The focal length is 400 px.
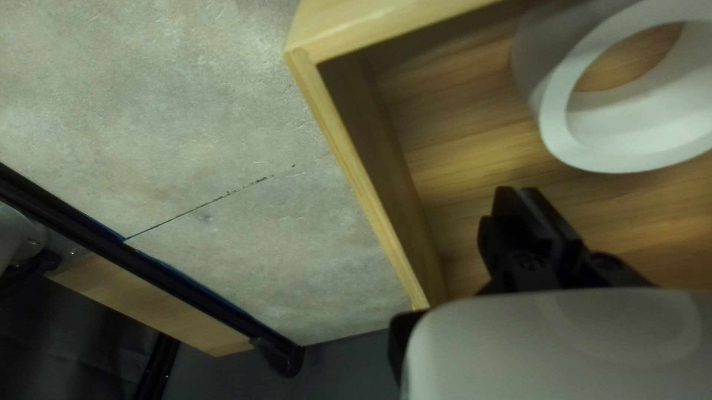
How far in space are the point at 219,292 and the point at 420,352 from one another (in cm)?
44.8

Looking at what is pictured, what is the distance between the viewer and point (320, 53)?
87 millimetres

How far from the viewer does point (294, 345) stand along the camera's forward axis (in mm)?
589

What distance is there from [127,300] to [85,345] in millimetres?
260

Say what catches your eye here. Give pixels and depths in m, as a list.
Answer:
- white tape roll (612, 110): 0.150 m
- open wooden drawer (366, 166): 0.113 m

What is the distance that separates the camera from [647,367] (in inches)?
2.60

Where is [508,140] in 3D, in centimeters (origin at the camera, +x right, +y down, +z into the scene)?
(6.8, -2.8, 17.8)

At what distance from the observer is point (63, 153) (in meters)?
0.316

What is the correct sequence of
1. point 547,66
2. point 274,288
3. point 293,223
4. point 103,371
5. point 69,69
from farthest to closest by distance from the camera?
point 103,371 > point 274,288 > point 293,223 > point 69,69 > point 547,66

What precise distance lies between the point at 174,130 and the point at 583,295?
0.288m

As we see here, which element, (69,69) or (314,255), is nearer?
(69,69)

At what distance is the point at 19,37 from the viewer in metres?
0.243

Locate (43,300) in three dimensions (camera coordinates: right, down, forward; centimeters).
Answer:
(-50.5, 16.0, 64.1)

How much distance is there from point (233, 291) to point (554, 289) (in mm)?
436

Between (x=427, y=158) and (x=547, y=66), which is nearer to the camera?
(x=547, y=66)

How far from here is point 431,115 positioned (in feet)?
0.558

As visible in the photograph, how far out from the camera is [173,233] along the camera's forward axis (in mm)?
389

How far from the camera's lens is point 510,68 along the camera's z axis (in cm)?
15.3
